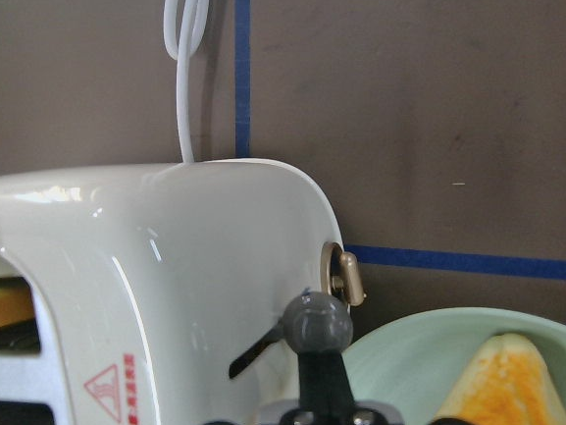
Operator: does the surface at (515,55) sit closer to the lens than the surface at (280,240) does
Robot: No
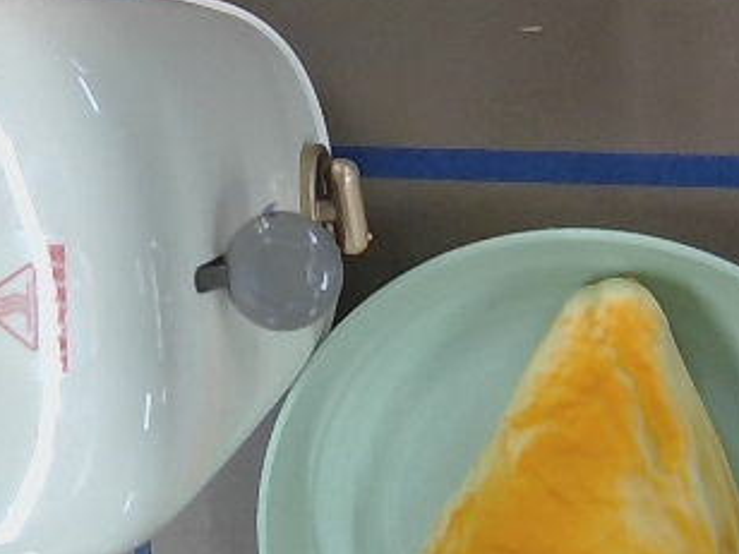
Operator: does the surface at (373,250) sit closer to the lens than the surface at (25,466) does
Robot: No
